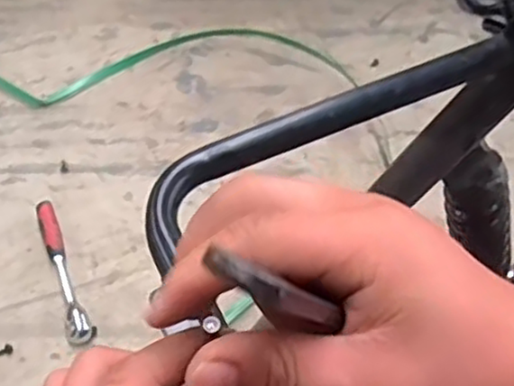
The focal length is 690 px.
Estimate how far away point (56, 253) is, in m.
1.012
